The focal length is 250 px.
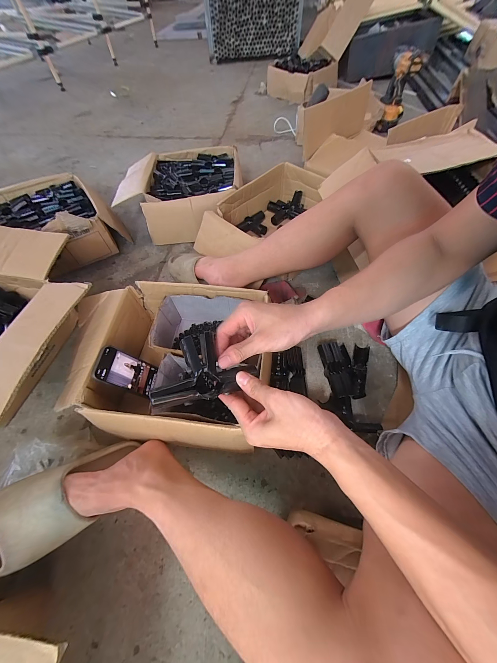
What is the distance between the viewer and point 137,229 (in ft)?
3.000

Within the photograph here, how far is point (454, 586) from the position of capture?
185mm

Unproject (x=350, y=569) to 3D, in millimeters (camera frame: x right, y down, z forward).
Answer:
(128, 300, 311)

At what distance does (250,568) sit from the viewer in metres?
0.264

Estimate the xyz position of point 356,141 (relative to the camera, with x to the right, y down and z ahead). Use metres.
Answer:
(0.384, -0.677, 0.880)

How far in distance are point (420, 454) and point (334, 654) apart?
0.821ft

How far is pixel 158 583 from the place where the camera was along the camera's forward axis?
39.7 centimetres

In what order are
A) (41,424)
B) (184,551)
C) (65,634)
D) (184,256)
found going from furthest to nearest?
(184,256) → (41,424) → (65,634) → (184,551)

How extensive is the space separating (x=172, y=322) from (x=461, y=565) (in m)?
0.591

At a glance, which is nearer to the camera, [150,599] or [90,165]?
[150,599]

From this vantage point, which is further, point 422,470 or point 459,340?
point 459,340

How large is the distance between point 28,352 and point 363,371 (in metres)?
0.680

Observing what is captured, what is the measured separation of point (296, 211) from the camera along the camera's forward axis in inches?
34.12

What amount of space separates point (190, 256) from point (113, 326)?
0.286 m

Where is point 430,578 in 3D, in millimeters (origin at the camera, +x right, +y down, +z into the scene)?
(143, 195, 195)

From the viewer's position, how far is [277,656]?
22.2 cm

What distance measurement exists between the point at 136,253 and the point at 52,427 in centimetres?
56.6

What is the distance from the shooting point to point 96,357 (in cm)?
47.0

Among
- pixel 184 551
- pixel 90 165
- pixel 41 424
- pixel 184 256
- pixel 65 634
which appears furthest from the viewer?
pixel 90 165

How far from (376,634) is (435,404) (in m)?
0.301

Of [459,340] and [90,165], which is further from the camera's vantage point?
[90,165]

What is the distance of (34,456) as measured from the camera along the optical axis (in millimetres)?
435

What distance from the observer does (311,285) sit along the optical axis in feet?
2.379
